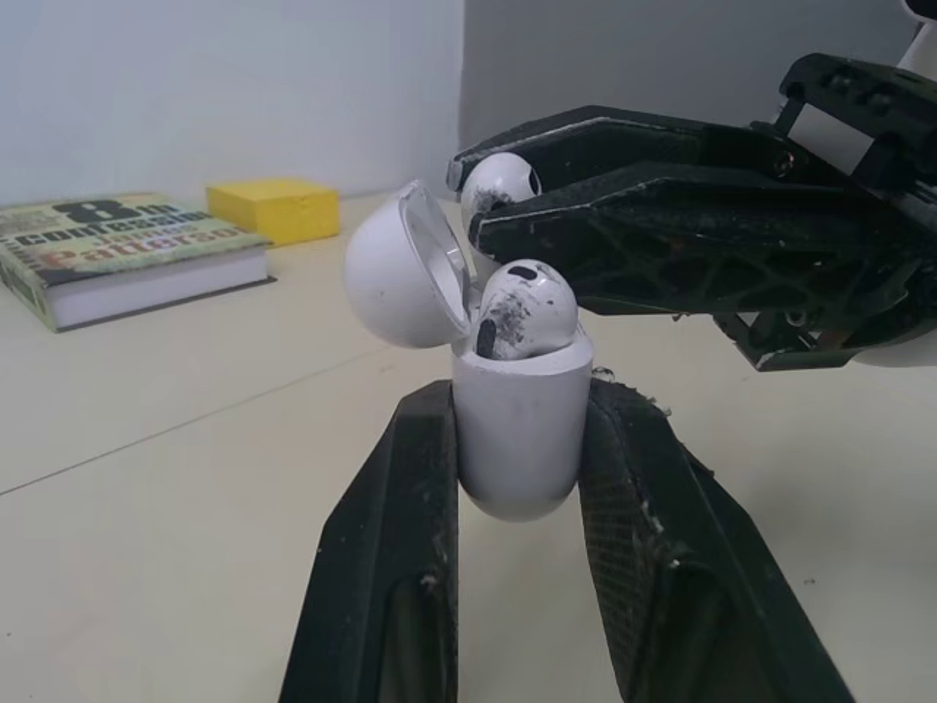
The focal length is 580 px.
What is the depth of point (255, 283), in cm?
49.3
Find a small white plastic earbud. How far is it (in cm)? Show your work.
Location: (529, 315)
Edges: (526, 259), (526, 358)
Span in pixels = 358 - 259 = 99 px
Actual span ≈ 1.4 cm
Distance from the camera = focal length · actual span / span in pixels = 580 · 1.4 / 99 = 8.2 cm
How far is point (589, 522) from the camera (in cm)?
8.0
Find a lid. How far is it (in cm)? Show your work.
Location: (404, 262)
Edges: (374, 213), (440, 345)
Span in pixels = √((440 - 374)² + (345 - 213)²) = 148 px
Actual span ≈ 2.0 cm
Distance from the camera = focal length · actual span / span in pixels = 580 · 2.0 / 148 = 7.8 cm
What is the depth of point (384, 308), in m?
0.076
